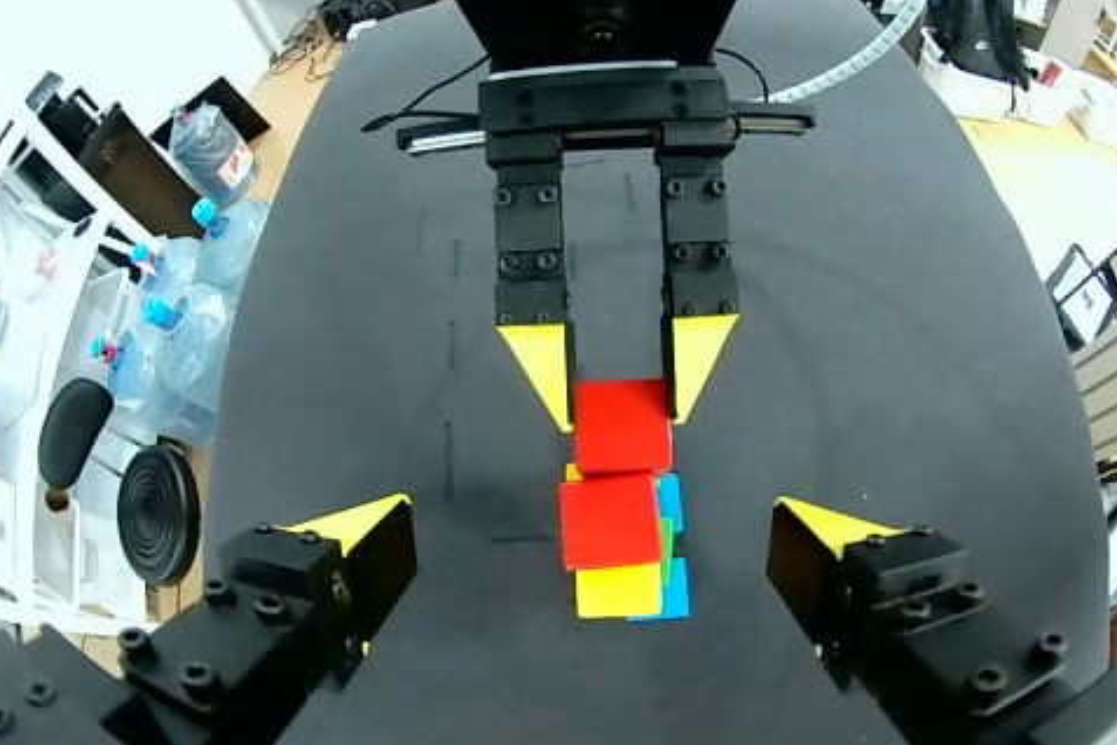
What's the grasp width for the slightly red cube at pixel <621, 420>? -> 1.3 in
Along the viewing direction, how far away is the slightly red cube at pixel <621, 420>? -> 6.4 in
